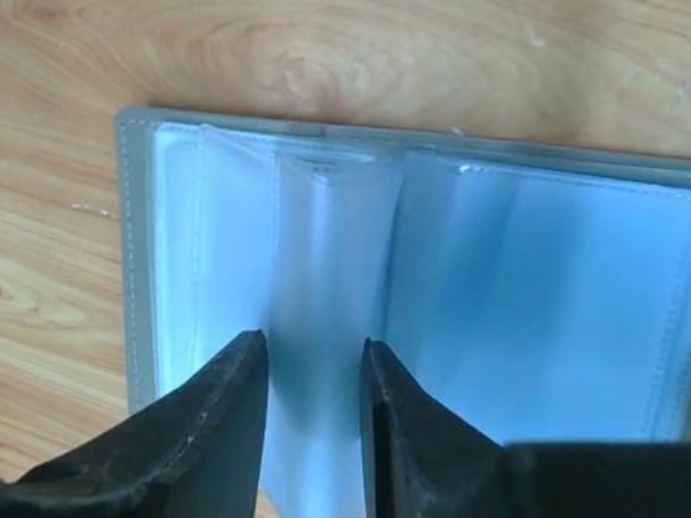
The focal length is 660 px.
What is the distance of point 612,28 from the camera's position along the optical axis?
136mm

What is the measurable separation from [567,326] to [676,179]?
0.127 feet

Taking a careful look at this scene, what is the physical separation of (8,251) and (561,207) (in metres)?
0.170

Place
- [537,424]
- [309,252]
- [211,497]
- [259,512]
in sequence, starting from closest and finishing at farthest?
[211,497], [309,252], [537,424], [259,512]

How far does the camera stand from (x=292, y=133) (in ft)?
0.540

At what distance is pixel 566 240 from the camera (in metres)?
0.144

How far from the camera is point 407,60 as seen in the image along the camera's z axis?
0.152m

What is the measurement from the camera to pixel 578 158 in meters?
0.143

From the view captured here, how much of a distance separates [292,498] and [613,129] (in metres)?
0.109

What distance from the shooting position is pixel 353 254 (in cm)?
13.7

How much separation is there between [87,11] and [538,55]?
0.390 ft

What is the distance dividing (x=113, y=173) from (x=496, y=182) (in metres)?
0.109

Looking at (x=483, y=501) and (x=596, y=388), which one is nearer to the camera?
(x=483, y=501)

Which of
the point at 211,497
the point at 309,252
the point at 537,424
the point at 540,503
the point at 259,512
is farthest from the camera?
the point at 259,512

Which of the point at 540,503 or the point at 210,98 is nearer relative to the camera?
the point at 540,503

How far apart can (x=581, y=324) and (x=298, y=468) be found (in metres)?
0.072

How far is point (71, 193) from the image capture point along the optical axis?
0.641 ft

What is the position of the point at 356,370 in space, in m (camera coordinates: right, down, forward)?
(0.002, 0.025, 0.145)

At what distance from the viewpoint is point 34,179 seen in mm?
198

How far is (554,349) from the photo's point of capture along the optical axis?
150 millimetres

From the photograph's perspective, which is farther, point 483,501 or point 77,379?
point 77,379

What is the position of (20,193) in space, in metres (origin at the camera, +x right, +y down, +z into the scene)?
(-0.101, -0.020, 0.202)

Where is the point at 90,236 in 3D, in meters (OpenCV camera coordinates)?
(-0.077, -0.007, 0.197)
